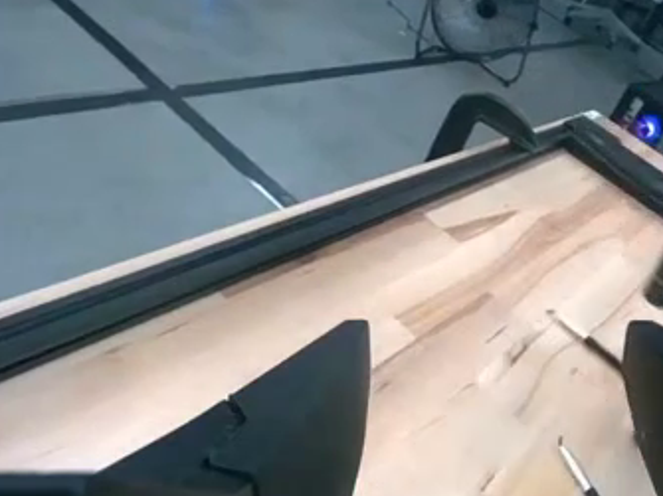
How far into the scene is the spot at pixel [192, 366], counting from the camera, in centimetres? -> 35.3 centimetres
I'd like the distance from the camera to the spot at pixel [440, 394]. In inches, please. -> 15.1 inches
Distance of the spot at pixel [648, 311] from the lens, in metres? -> 0.515 metres
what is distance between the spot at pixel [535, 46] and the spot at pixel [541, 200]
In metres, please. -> 3.628 metres
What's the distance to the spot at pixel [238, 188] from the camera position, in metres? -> 1.933 metres
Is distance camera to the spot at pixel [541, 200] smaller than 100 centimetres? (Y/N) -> Y
